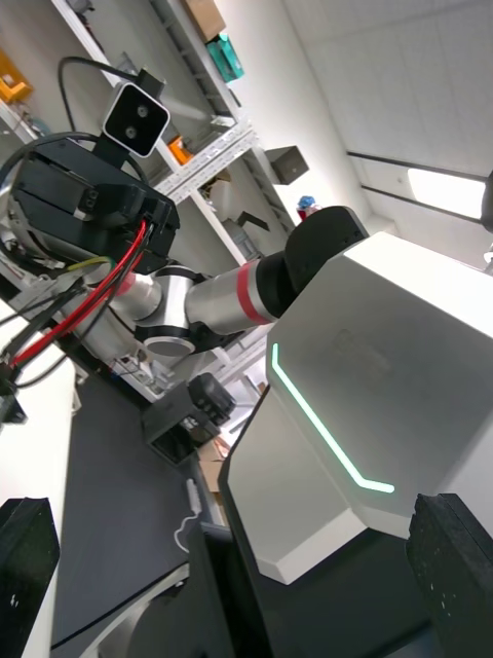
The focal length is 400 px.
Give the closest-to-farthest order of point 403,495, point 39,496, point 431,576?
1. point 431,576
2. point 403,495
3. point 39,496

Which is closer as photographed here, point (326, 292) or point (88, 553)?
point (326, 292)

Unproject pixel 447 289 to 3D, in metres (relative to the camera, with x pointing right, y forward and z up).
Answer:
(0.137, 0.270, 0.026)

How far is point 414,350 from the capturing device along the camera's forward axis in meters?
0.25

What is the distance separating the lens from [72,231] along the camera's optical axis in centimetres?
26.9

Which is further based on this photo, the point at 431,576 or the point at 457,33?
the point at 457,33

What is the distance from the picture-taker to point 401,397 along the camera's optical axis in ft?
0.79

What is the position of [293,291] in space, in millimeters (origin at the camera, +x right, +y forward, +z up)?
(56, 454, 41)

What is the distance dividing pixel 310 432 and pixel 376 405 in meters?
0.06

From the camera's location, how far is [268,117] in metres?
2.78

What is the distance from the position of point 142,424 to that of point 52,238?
281.7 centimetres

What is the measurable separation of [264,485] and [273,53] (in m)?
3.02

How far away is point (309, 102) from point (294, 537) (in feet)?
10.38

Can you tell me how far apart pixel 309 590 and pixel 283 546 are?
3.0cm

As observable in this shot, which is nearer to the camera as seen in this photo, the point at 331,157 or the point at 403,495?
the point at 403,495

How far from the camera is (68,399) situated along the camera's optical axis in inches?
37.02

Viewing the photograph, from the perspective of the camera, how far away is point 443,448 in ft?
0.67

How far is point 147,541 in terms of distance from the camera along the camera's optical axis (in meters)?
2.11

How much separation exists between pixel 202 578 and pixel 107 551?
1.76 m

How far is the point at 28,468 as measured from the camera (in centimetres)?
67.4

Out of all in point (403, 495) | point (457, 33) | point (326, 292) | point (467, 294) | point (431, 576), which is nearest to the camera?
point (431, 576)

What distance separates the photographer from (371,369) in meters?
0.27

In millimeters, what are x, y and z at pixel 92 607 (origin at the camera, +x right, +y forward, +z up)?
(-583, 1547, -1087)
